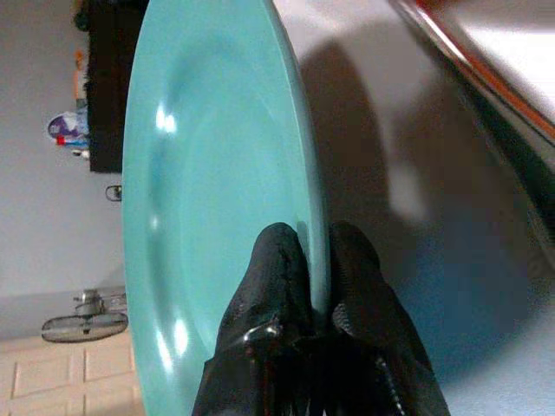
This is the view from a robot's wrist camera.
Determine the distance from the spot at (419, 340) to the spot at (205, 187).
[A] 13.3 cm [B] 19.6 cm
A
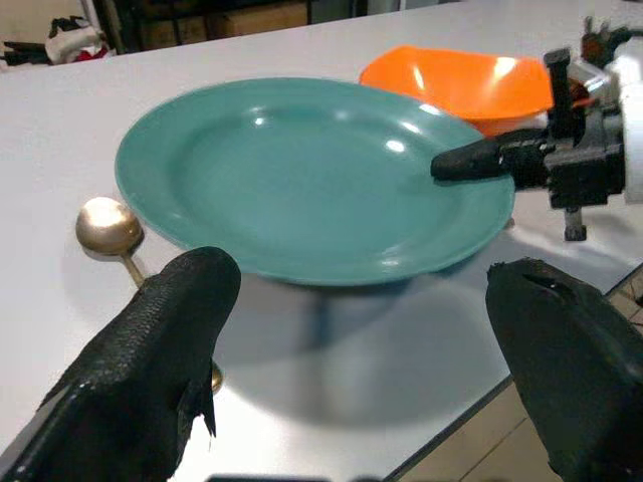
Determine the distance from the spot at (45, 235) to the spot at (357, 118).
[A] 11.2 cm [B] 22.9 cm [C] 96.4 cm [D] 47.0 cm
B
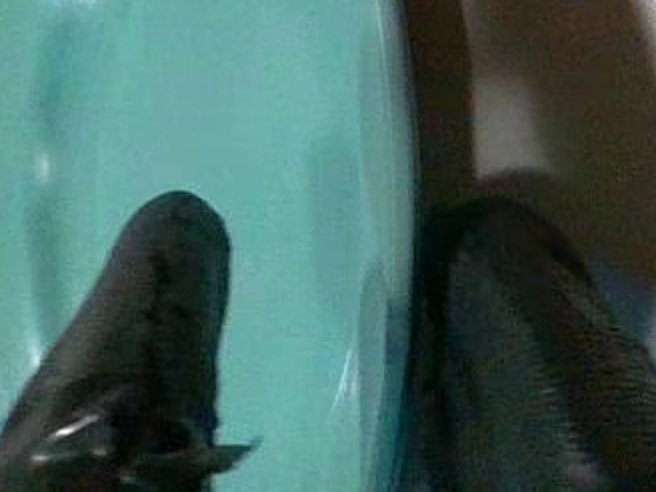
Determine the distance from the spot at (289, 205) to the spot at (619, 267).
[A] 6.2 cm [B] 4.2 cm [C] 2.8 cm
A
